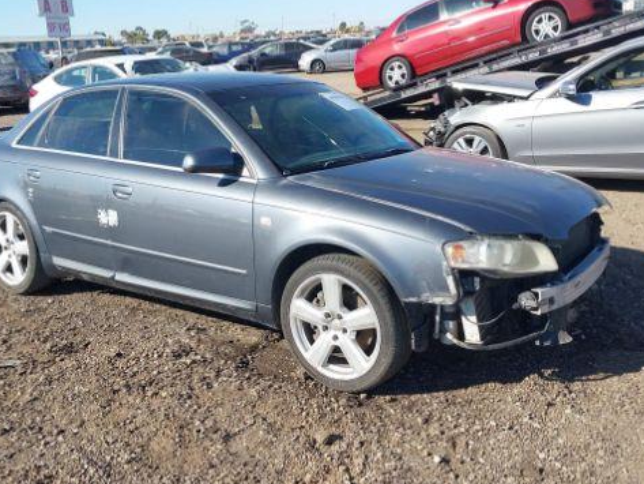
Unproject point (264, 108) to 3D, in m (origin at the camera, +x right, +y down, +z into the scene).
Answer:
(-0.34, -0.80, 4.52)

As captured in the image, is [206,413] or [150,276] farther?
[150,276]

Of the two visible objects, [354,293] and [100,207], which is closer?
[354,293]

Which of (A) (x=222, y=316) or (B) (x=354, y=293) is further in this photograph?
(A) (x=222, y=316)

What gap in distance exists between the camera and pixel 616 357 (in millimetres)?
4064

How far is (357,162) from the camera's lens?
4359 millimetres

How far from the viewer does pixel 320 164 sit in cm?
425

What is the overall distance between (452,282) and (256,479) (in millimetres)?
1204

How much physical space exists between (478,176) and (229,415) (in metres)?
1.85

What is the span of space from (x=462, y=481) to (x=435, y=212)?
48.2 inches

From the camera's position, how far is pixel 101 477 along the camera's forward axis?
3137 millimetres

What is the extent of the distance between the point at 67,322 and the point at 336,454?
2.38m

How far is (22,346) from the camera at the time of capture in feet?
14.8

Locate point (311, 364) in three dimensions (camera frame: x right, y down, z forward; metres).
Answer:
(-0.06, 0.63, 3.87)

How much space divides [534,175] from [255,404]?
205 cm

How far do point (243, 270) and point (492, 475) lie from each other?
5.50 ft

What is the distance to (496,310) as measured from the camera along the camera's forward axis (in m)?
3.55

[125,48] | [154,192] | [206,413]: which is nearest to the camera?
[206,413]

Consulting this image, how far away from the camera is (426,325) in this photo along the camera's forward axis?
11.6 ft

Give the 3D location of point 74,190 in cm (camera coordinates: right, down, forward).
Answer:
(-158, -33, 480)

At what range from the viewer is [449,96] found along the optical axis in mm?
11436

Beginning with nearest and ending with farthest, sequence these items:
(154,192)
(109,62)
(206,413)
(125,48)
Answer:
(206,413) → (154,192) → (109,62) → (125,48)

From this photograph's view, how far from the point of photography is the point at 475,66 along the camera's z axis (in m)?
11.2
